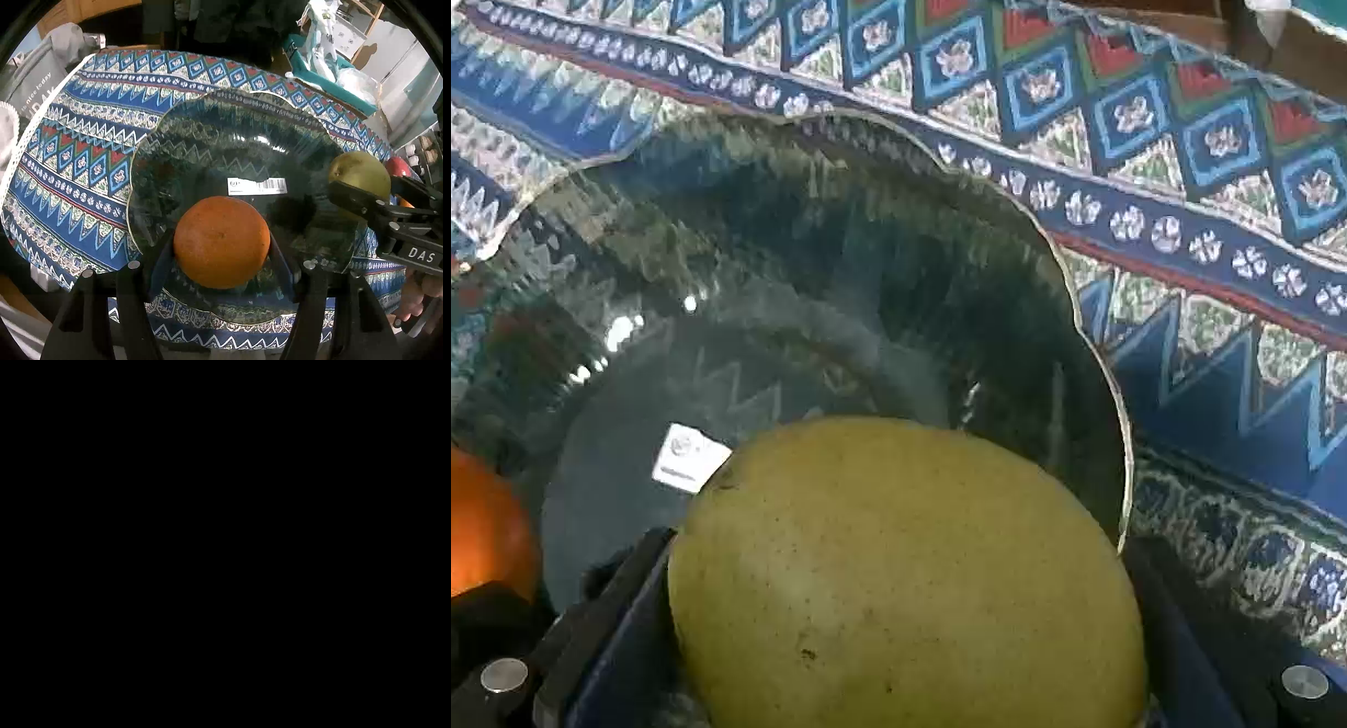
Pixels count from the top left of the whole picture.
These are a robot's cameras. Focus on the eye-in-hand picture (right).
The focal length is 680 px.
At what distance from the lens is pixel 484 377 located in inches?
9.19

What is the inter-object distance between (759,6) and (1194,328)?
236 millimetres

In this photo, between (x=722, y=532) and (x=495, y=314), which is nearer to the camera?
(x=722, y=532)

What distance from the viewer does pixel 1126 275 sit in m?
0.200

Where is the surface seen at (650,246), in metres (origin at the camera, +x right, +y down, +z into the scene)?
(-0.097, -0.046, 0.250)

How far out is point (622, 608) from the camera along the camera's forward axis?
3.34 inches

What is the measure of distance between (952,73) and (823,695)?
227 millimetres

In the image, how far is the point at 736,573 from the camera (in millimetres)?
84

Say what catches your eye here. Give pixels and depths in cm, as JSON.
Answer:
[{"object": "green mango", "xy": [905, 645], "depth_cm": 7.4}]

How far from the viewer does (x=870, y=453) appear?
0.091 m

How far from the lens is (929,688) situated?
73 millimetres

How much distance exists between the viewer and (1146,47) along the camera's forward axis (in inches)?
8.72

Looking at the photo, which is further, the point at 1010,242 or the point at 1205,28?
the point at 1205,28

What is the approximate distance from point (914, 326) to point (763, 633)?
0.143 metres

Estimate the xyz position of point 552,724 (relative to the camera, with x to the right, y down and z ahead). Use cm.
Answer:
(-4.0, 4.2, 6.3)

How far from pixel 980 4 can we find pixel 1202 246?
0.135 metres

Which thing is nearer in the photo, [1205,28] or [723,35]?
[723,35]

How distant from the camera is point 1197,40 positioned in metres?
0.504
